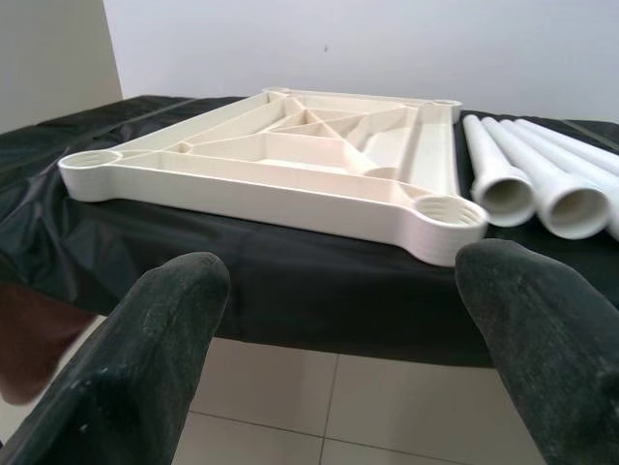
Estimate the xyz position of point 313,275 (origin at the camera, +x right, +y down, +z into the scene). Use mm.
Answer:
(3, 30, 248)

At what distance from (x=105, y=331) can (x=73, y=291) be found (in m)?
0.272

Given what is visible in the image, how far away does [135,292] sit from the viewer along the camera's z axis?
0.073m

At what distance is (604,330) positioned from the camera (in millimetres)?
60

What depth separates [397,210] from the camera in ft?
0.791

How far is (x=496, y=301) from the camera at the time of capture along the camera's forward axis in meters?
0.083

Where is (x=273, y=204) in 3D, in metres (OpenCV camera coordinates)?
(-0.025, -0.016, 0.272)

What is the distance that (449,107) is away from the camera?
21.53 inches

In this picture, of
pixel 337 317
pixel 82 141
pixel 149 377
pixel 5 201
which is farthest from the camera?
pixel 82 141

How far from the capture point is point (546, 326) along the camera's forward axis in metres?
0.068

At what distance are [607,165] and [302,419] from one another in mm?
774

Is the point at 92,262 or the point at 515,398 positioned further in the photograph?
the point at 92,262

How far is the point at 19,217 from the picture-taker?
0.327m

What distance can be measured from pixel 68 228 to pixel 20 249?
0.039 m

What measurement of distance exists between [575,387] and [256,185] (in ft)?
0.745

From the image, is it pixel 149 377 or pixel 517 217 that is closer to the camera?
pixel 149 377

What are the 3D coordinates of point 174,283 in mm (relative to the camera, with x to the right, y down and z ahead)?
(-26, 11, 76)

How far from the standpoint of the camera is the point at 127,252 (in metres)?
0.289

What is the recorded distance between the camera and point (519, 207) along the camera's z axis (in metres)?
0.284

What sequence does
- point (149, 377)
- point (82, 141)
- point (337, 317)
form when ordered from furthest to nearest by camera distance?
point (82, 141) → point (337, 317) → point (149, 377)

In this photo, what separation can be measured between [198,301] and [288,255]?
17.6 cm
